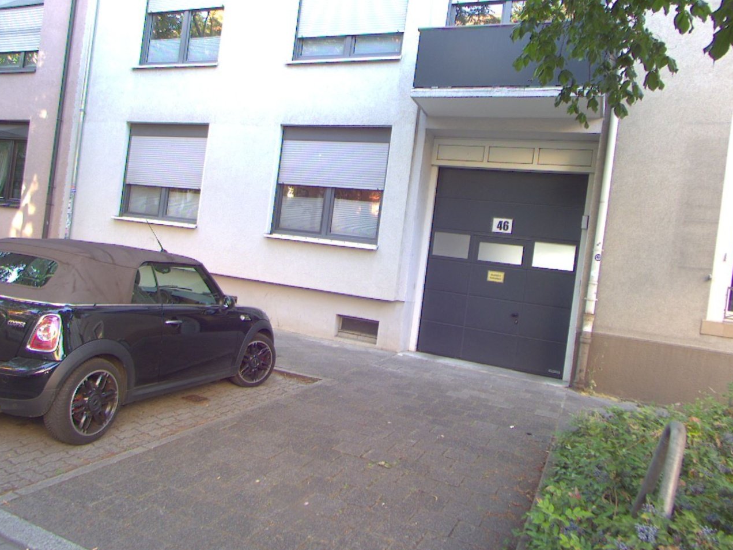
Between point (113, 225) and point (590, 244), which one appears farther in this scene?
point (113, 225)

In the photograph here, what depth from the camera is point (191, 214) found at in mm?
11007

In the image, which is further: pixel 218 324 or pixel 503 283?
pixel 503 283

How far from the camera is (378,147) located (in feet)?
30.9

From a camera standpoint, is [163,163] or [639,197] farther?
[163,163]

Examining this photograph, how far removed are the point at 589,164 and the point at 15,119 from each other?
12289 mm

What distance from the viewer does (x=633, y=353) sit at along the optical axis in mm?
7797

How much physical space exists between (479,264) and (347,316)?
2.32m

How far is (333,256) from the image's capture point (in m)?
9.55

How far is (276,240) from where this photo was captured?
392 inches

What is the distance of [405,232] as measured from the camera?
30.1ft

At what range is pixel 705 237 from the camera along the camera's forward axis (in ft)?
24.9

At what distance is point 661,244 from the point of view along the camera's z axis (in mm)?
7772

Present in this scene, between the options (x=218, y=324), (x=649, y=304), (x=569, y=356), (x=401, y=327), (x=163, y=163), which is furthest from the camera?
(x=163, y=163)

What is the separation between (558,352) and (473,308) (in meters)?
1.42

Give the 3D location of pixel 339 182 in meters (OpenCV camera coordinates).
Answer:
(-0.46, -1.51, 9.65)

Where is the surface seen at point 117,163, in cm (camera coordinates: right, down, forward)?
(-514, -221, 1152)

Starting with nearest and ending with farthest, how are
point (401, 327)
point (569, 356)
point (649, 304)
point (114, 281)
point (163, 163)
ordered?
point (114, 281), point (649, 304), point (569, 356), point (401, 327), point (163, 163)

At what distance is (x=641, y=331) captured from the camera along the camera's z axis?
7839 mm

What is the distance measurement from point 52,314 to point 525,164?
7.13m

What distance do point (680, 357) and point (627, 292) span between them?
3.34 ft

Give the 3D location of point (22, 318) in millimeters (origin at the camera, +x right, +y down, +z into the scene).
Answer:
(-2356, 286, 3809)

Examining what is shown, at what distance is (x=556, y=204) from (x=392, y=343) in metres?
3.29
